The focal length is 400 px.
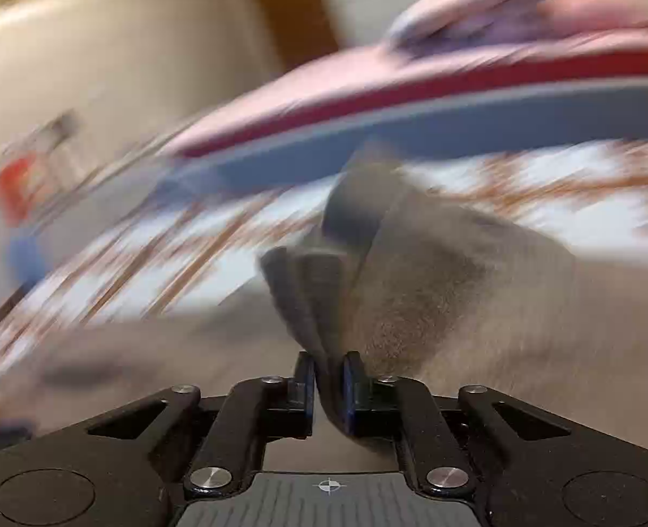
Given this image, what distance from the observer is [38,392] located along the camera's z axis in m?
0.361

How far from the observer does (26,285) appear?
5.861 ft

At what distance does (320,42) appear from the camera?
3.691 meters

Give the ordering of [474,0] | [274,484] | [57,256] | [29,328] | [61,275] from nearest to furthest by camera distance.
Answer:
[274,484] → [29,328] → [61,275] → [474,0] → [57,256]

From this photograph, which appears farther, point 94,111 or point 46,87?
point 94,111

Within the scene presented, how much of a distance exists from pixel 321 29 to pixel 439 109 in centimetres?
328.9

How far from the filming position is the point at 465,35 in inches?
40.23

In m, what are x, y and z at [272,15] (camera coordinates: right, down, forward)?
(-0.567, -2.667, 3.743)

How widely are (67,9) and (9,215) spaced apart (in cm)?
154.9

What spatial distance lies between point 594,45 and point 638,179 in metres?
0.755

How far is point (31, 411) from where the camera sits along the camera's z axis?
335 mm

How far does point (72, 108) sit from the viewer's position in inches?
84.77

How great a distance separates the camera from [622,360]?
0.177 metres

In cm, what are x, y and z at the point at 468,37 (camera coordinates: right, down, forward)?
(43.2, -68.1, 102.1)

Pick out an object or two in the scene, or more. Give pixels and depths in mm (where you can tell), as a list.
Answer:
- patterned quilt (600,183): 373 mm
- pants (465,291)

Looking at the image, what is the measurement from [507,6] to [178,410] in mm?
1260

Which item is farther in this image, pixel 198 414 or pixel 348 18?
pixel 348 18

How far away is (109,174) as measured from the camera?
209.9 centimetres
